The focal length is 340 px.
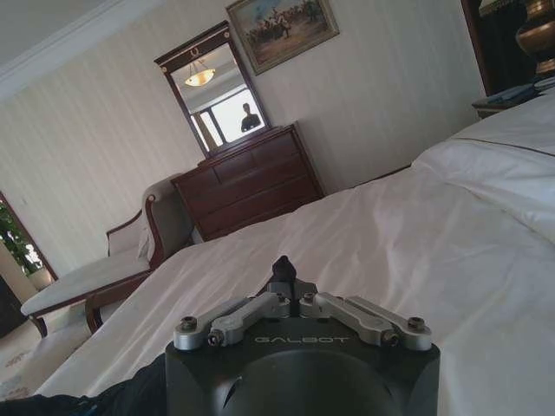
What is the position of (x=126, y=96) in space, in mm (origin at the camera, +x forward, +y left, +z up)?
(3207, 1406, 1089)

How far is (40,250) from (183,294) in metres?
3.761

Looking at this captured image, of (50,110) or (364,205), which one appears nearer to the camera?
(364,205)

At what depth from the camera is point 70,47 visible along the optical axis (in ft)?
10.207

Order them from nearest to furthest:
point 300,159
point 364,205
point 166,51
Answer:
point 364,205 < point 300,159 < point 166,51

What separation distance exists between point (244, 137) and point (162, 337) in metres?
2.603

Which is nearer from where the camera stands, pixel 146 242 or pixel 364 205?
pixel 364 205

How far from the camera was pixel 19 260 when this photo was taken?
14.156 feet

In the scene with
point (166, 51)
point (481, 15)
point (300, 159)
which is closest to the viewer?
point (481, 15)

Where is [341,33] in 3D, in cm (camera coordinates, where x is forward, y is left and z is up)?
(284.5, -56.7, 150.1)

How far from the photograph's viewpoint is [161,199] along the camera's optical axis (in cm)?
279.2

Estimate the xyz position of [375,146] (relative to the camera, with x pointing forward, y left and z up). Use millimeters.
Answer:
(3093, -930, 585)

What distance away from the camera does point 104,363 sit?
0.787 m

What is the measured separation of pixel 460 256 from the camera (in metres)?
0.563

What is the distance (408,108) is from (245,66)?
1.476 meters

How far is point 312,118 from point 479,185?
2.417 metres

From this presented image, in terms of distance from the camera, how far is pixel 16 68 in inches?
127.12

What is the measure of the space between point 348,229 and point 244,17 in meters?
2.645

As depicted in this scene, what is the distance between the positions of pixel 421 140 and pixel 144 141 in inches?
102.66

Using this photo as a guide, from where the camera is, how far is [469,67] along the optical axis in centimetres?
280.1

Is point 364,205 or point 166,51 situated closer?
point 364,205

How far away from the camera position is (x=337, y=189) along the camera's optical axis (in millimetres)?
3250

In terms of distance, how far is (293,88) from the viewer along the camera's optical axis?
302.8 cm
